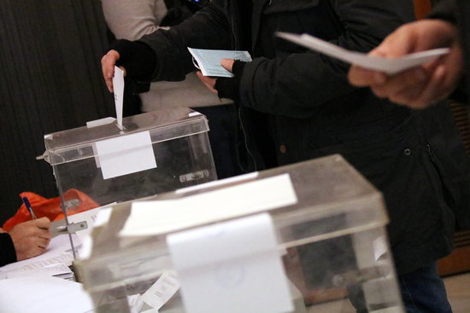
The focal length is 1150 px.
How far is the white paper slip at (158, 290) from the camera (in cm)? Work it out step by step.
Opposite edges: (176, 274), (147, 305)
Real size ≈ 7.6 cm
Apparent size = √((176 − 147)² + (305 − 274)²) = 42 px
Distance from the camera = focal length × real size / apparent size = 1150 × 7.6 / 42 = 208.1 cm
